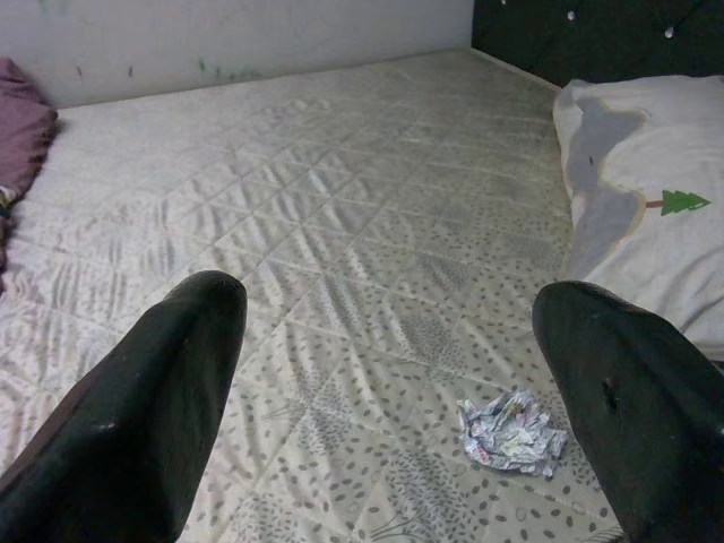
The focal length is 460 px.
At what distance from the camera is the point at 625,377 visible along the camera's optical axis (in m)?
0.070

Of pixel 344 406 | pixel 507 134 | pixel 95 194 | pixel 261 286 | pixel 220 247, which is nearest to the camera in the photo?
pixel 344 406

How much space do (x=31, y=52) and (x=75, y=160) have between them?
39.4 centimetres

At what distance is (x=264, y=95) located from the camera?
118.0 cm

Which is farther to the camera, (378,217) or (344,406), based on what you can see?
(378,217)

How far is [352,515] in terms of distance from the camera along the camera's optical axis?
0.388 metres

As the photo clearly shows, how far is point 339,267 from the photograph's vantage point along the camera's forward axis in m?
0.639

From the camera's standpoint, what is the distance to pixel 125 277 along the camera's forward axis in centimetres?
64.4

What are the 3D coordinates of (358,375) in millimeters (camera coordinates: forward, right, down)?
(497, -5, 110)

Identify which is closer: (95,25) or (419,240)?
(419,240)

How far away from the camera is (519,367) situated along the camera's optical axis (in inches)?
19.52

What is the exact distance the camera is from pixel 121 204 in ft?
2.621

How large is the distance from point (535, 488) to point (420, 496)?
0.332 ft

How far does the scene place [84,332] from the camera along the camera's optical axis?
0.567 m

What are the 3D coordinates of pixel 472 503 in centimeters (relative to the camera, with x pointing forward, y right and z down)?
(39.0, 9.4, 19.7)

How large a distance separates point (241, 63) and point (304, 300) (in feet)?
3.112

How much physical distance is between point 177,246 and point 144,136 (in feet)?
1.509

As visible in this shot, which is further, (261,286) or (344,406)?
(261,286)

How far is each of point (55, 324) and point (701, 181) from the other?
794mm

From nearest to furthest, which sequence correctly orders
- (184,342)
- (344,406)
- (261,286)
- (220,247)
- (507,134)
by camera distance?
(184,342) < (344,406) < (261,286) < (220,247) < (507,134)

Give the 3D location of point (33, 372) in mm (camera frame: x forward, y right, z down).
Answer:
(524, -376, 114)

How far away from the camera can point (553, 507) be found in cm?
38.5

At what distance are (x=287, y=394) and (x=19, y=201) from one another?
0.687m
